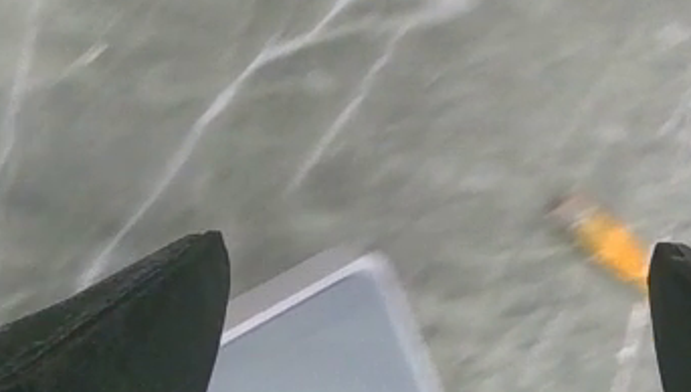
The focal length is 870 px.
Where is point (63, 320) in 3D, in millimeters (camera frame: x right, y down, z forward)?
(-32, 14, 108)

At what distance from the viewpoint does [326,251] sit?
0.830 ft

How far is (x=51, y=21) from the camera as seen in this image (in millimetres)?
218

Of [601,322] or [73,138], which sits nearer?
[73,138]

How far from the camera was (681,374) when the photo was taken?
0.123 metres

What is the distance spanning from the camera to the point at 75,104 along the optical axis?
0.222 meters

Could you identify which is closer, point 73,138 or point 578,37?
point 73,138

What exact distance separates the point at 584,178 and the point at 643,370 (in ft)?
0.253

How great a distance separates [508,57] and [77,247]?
0.453 feet

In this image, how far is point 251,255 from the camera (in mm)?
244

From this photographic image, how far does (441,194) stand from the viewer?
0.267 metres

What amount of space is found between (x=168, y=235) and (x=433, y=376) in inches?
3.69

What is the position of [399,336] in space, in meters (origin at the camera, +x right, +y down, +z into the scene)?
(0.015, 0.038, 0.239)

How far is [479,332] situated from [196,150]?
4.23 inches

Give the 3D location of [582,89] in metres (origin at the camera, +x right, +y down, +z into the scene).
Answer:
(0.081, -0.036, 0.287)

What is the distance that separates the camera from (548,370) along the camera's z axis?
11.46 inches

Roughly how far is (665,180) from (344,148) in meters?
0.129

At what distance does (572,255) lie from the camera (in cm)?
29.0

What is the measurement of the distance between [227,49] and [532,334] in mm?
136

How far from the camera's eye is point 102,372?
107 mm
